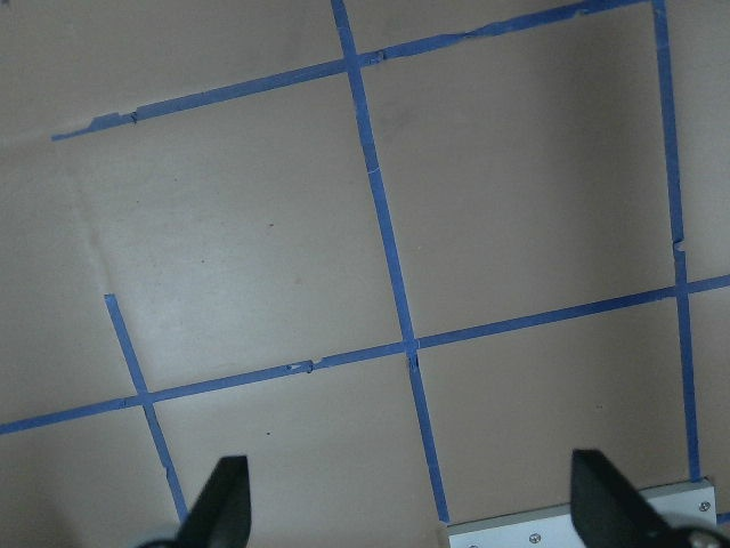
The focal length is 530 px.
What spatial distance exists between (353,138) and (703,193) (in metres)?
0.296

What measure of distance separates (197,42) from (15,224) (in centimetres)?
22.0

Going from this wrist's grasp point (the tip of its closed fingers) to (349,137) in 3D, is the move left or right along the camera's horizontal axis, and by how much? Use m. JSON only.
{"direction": "left", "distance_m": 0.029}

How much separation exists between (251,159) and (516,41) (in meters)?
0.230

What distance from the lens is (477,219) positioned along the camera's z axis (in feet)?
1.460

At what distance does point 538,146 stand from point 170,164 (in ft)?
0.993

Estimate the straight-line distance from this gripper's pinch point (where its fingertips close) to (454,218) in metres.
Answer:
0.310

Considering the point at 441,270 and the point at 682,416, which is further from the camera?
the point at 682,416

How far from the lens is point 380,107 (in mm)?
424

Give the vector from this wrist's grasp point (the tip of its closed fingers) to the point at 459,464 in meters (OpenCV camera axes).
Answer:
(0.072, 0.124, 0.341)

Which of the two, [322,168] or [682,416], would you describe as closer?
[322,168]

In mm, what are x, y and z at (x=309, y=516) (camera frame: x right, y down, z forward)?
(-61, 240, 515)

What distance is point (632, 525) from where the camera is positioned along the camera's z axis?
11.2 centimetres

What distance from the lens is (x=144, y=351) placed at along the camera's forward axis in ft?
1.553

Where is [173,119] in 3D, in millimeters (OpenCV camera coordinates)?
(-160, -122, 426)

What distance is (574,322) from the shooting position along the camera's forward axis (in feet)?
1.531

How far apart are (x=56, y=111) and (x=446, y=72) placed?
315 millimetres

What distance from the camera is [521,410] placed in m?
0.487

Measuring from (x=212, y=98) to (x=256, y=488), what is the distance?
1.173 feet

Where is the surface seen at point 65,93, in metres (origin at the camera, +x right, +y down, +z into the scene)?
(-0.245, -0.142, 0.421)

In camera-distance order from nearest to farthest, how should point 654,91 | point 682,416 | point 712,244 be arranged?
point 654,91, point 712,244, point 682,416

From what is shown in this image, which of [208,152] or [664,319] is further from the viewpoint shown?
[664,319]

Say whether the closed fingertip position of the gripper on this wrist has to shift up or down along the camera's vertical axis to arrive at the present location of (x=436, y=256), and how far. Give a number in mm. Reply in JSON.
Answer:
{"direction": "up", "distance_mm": 72}

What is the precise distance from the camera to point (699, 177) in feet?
1.432

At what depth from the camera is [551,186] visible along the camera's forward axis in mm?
439

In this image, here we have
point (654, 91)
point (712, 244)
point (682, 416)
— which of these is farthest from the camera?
point (682, 416)

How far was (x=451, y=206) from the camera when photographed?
1.452ft
